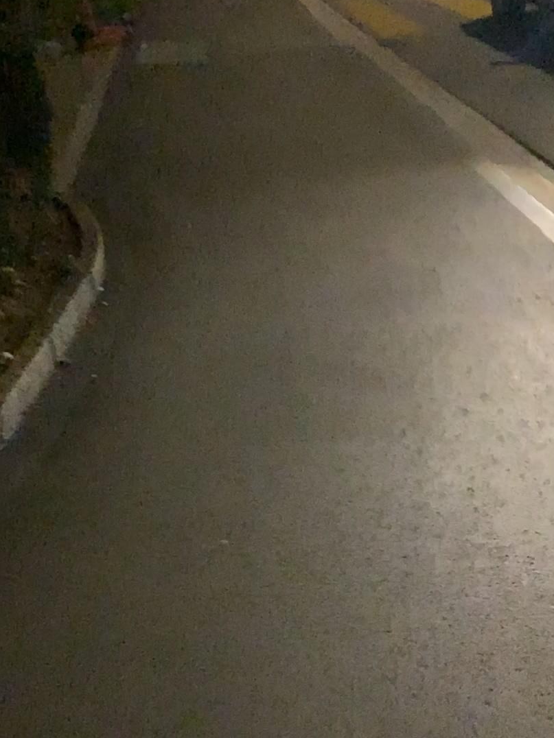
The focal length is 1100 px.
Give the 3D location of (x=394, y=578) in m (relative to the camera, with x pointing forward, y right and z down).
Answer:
(2.47, 0.26, 0.47)

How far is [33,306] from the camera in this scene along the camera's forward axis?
3988mm

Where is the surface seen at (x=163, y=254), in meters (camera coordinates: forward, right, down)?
(4.77, -0.50, -0.50)

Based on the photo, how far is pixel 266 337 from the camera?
3.87m

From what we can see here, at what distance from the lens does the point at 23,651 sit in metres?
2.23

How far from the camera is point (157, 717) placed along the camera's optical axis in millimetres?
2043

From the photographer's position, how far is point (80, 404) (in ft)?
11.0

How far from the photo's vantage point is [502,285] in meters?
4.37

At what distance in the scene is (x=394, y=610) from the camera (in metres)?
2.36

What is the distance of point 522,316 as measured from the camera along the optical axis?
4035 millimetres

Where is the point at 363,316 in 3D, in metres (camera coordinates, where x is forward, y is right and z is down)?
(4.05, 0.32, -0.19)

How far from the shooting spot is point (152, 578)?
8.12ft

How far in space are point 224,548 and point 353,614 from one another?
0.39 metres
